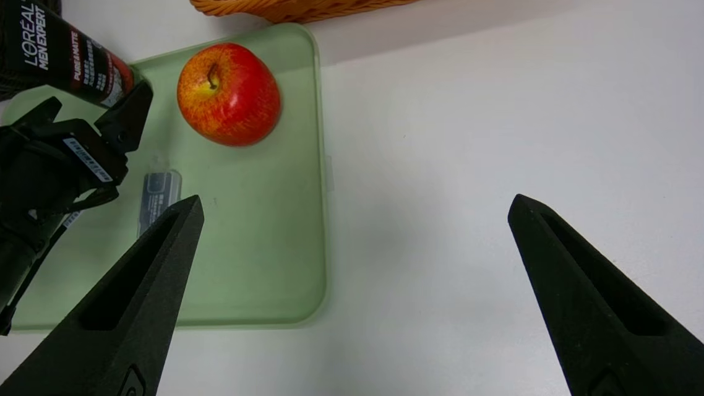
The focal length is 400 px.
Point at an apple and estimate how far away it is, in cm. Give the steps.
Location: (227, 88)
Opposite edges: (191, 58), (267, 134)
Span in pixels = √((267 - 191)² + (134 - 58)²) = 107 px
Actual span ≈ 8.3 cm
Depth = focal length · actual span / span in pixels = 400 · 8.3 / 107 = 31.0 cm
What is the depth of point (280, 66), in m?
0.371
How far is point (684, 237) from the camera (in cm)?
26.0
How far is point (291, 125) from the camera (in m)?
0.359
